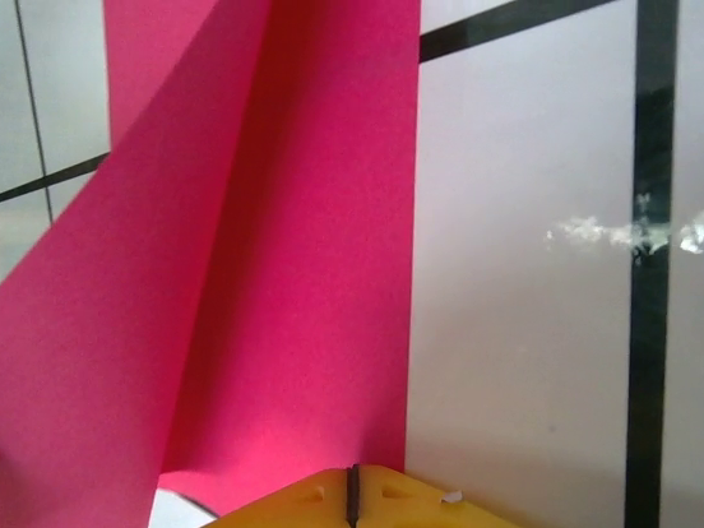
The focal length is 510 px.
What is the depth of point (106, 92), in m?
0.142
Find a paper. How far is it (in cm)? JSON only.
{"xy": [248, 209], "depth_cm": 10.3}
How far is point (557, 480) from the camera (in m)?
0.070
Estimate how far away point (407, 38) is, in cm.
7.4
